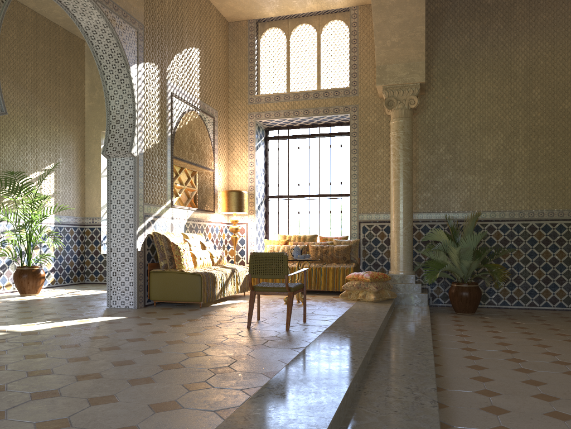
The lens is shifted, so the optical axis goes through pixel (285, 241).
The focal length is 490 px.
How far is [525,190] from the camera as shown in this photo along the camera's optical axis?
500 inches

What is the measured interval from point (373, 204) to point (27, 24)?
431 inches

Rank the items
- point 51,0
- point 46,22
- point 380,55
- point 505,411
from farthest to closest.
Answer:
point 46,22 → point 51,0 → point 380,55 → point 505,411

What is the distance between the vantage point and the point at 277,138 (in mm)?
15484

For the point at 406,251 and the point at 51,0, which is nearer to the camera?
the point at 406,251

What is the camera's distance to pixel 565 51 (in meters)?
12.4

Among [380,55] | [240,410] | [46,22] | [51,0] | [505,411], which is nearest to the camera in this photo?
[240,410]

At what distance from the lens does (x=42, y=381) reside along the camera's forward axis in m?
4.83

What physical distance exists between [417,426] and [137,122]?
27.3ft

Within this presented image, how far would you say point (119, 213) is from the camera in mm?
10175

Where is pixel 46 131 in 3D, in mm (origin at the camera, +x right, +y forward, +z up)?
(-7073, 14581, 3260)

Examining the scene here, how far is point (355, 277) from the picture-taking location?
458 inches

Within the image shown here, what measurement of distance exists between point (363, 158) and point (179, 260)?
6.22 meters

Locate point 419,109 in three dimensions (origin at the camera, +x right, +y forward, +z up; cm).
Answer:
(364, 1340, 359)

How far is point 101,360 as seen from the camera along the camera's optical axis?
5.70m

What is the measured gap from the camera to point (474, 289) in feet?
38.0

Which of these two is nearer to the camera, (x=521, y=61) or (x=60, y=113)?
(x=521, y=61)

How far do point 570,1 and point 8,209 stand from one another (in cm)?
1550

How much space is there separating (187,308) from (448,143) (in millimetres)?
8094

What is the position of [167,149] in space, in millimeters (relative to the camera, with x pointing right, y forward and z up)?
(-2706, 11328, 2110)

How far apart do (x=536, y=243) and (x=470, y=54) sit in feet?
17.1

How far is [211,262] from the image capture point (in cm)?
1171

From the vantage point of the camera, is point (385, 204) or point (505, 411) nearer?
point (505, 411)
